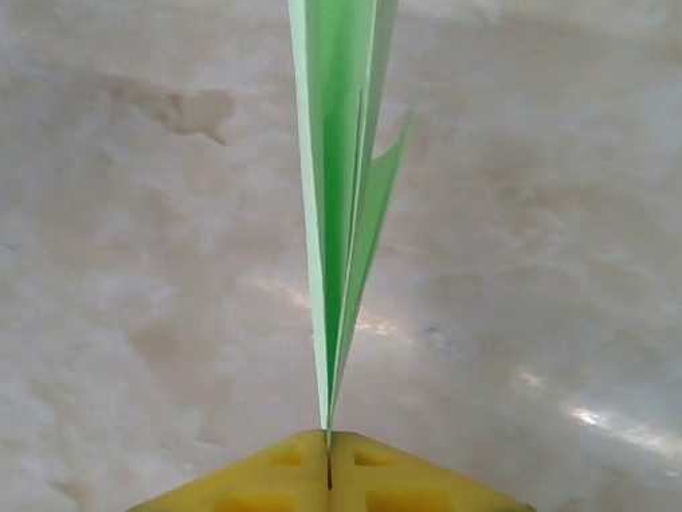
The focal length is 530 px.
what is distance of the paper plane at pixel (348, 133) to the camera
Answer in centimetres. Close to 10 cm.
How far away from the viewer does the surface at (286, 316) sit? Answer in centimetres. 23 cm or so.
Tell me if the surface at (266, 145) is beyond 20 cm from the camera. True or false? True
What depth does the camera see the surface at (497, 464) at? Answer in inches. Somewhere near 8 in.
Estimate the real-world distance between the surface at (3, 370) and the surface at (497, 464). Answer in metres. My estimate is 0.24 m.
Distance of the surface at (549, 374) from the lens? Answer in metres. Depth: 0.21 m.
